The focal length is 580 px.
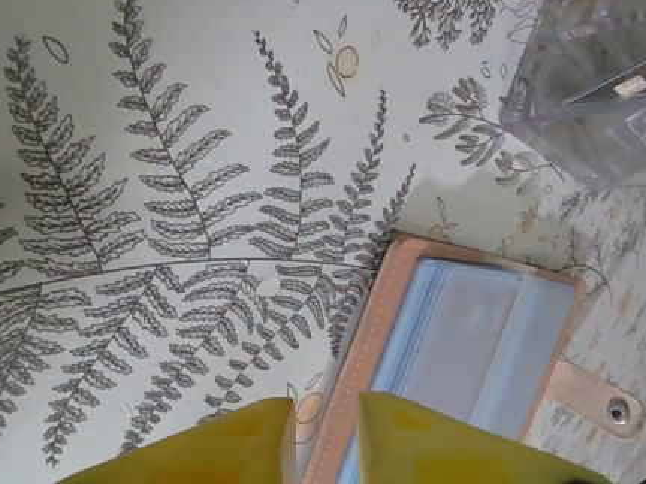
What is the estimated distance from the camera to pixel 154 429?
0.137 m

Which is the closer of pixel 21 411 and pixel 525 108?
pixel 21 411

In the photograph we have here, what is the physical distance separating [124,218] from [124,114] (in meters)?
0.021

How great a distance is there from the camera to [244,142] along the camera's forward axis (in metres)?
0.126

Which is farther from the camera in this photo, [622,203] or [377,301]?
[622,203]

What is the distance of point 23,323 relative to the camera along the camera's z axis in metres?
0.106

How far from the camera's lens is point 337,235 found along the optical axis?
0.516 feet

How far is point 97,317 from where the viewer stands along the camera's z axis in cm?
11.6

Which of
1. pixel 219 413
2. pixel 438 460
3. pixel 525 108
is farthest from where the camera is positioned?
pixel 525 108

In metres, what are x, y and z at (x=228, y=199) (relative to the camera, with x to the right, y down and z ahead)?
(-0.021, -0.009, 0.128)

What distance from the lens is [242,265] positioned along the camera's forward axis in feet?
0.453

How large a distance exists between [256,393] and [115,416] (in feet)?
0.132

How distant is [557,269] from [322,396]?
0.487 ft

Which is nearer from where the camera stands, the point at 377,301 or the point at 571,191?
the point at 377,301

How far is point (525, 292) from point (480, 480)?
0.168 metres

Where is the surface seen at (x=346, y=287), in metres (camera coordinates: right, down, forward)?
(0.007, 0.013, 0.168)

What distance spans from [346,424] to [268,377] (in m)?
0.035

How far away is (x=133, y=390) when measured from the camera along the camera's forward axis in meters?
0.129

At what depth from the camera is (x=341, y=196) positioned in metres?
0.153

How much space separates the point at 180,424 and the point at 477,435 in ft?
0.285

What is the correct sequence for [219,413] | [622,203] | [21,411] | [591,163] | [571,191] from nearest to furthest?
[21,411] < [219,413] < [591,163] < [571,191] < [622,203]

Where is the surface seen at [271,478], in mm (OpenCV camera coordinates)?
(-6, 27, 67)

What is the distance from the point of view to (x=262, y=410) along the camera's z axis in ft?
0.282
